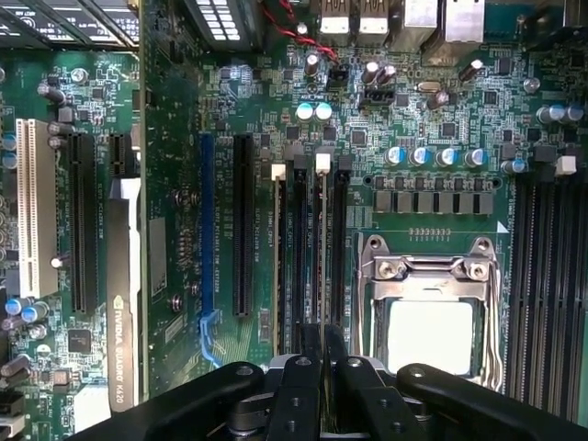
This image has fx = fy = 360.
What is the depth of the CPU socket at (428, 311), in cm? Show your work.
Actual span ~ 7.3 cm
Edges: (358, 311), (499, 313)
Span in the image = sqrt((499 - 358)**2 + (313 - 311)**2) = 141 px
Distance = focal length * actual span / span in the image = 360 * 7.3 / 141 = 18.6 cm
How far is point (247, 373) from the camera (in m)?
0.10
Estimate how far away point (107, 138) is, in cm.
18.3
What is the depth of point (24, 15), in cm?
15.1
